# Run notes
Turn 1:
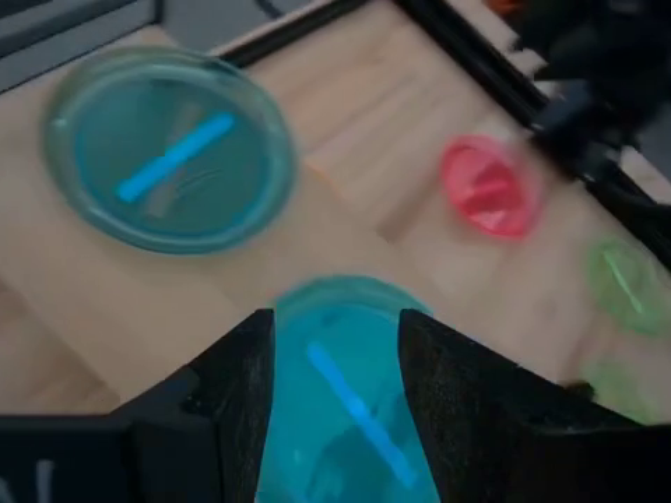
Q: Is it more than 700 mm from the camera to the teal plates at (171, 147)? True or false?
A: False
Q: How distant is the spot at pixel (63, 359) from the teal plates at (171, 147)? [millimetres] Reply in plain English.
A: Close to 194 mm.
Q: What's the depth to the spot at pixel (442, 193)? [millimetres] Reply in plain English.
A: The camera is 587 mm from the spot at pixel (442, 193).
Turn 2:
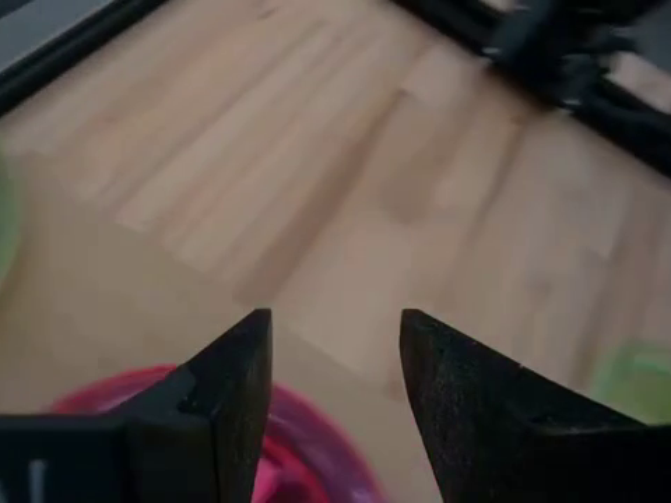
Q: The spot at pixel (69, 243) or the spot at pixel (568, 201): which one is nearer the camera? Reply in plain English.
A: Going with the spot at pixel (69, 243).
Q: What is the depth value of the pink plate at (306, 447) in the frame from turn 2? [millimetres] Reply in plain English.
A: Its depth is about 171 mm.
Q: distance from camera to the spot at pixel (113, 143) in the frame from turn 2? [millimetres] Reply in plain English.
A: About 370 mm.
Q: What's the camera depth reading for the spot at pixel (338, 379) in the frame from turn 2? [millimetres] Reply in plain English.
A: The spot at pixel (338, 379) in the frame from turn 2 sits about 198 mm away.
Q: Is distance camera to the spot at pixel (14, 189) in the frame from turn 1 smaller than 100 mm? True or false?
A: False
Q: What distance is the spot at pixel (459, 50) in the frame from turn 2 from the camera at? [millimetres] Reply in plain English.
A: The depth is 555 mm.
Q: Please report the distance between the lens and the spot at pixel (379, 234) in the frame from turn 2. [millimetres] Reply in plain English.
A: Roughly 411 mm from the viewpoint.
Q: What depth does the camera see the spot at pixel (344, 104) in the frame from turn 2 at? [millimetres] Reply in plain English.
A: Approximately 465 mm.
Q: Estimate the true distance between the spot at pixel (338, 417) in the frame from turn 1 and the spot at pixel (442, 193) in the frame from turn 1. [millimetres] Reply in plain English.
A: The distance is about 388 mm.
